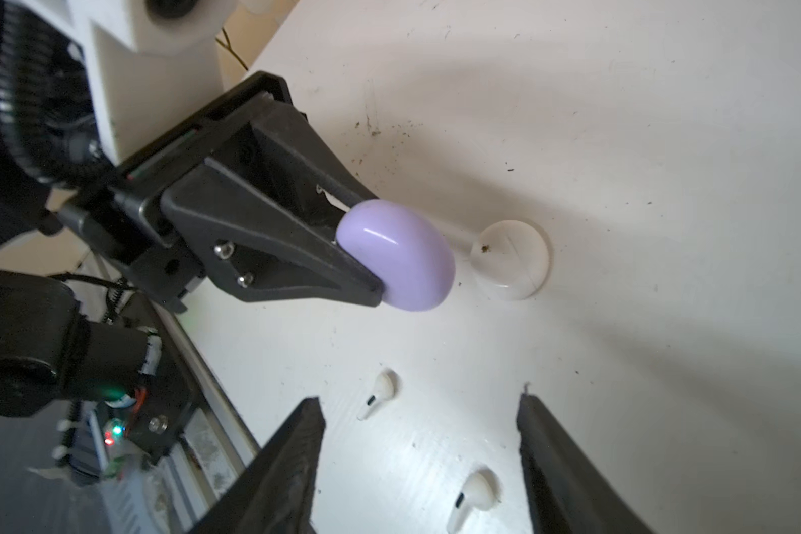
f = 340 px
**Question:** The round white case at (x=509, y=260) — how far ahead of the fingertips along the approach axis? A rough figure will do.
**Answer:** 13 centimetres.

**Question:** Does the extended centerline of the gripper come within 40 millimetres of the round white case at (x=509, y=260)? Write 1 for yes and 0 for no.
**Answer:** 0

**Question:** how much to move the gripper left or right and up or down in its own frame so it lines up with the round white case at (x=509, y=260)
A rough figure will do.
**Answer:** Right 6 centimetres, down 3 centimetres.

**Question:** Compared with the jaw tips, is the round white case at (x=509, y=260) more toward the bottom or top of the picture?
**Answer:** Top.

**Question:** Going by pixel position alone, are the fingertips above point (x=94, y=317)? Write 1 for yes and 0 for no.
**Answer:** 0.

